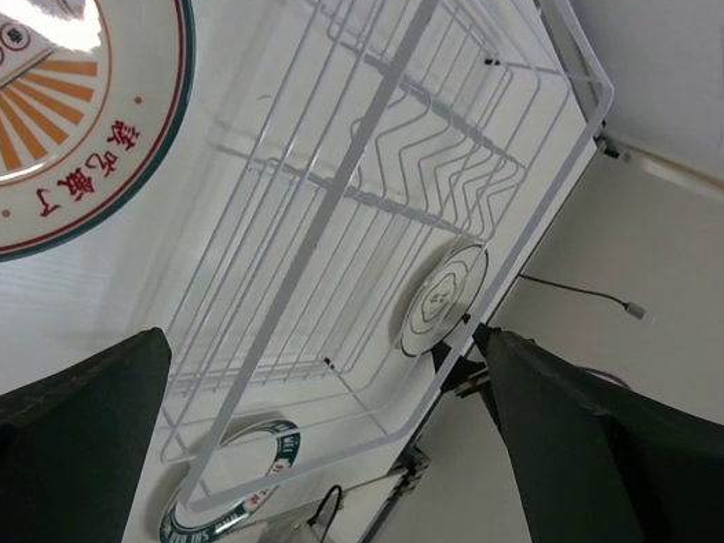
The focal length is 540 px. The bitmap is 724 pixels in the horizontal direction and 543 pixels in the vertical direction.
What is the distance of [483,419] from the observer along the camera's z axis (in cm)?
112.1

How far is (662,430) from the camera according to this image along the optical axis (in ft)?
0.250

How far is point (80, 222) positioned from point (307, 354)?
1.063 ft

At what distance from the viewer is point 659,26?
2.017 feet

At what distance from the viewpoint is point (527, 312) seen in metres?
1.145

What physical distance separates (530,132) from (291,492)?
1.869 feet

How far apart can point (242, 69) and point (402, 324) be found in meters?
0.431

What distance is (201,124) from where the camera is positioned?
1.099 feet

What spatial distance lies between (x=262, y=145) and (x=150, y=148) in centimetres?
9.6

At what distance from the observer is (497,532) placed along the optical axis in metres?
1.070

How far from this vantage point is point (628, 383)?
1034 mm

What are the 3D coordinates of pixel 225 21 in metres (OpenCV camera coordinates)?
(-0.080, -0.146, 0.310)

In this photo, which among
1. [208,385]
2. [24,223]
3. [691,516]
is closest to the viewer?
[691,516]

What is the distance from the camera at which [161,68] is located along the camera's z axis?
0.283m

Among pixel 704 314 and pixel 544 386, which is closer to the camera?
pixel 544 386

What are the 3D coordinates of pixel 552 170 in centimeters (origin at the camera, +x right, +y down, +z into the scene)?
(28.0, -14.9, 79.8)

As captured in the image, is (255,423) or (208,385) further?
(255,423)
